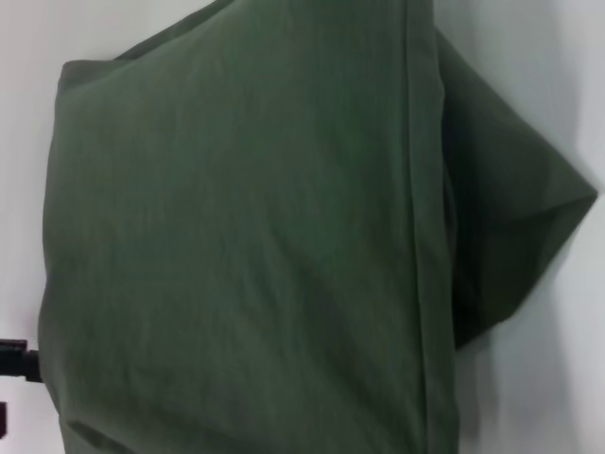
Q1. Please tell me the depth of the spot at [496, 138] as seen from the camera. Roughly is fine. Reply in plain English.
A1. Somewhere near 0.21 m.

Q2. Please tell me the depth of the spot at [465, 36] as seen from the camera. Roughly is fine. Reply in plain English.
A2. Somewhere near 0.24 m.

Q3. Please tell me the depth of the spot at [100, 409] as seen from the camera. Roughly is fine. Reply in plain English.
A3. Somewhere near 0.28 m.

